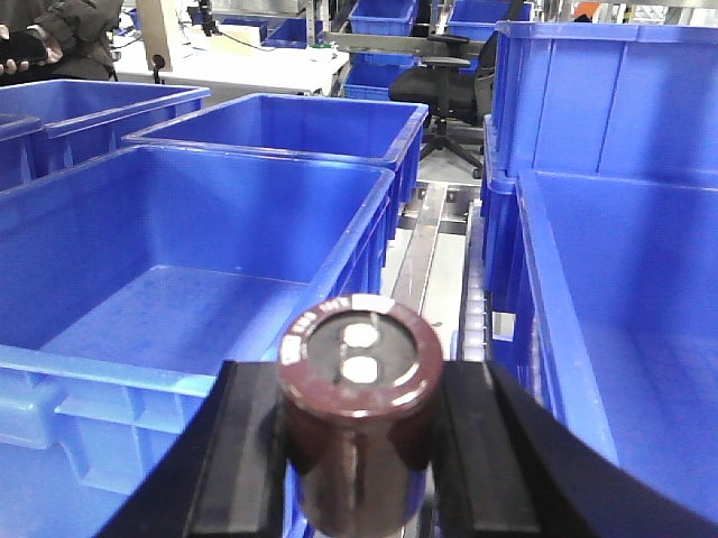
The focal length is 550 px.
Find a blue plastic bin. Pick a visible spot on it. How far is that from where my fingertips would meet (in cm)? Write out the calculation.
Where the fingertips would meet: pixel (360, 388), depth ≈ 12.0 cm
Blue plastic bin: pixel (589, 95), depth ≈ 54.5 cm
Ahead = object depth − fingertip depth = 54.5 − 12.0 = 42.5 cm
Right of the fingertips ≈ 22.4 cm
Down from the fingertips ≈ -18.2 cm
Straight-line distance = √(ahead² + right² + down²) = √(42.5² + 22.4² + (-18.2)²) = 51.4 cm
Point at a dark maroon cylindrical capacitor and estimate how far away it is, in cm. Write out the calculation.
Pixel: (360, 359)
Edges: (286, 416), (433, 416)
Size in the image = 433 − 286 = 147 px
Actual size ≈ 2.6 cm
Distance = focal length × actual size ÷ size in the image = 550 × 2.6 ÷ 147 = 9.7 cm
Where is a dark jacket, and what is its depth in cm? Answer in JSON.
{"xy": [81, 22], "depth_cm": 135.4}
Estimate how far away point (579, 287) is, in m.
0.602
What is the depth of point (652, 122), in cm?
53.9
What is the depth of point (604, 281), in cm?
59.4
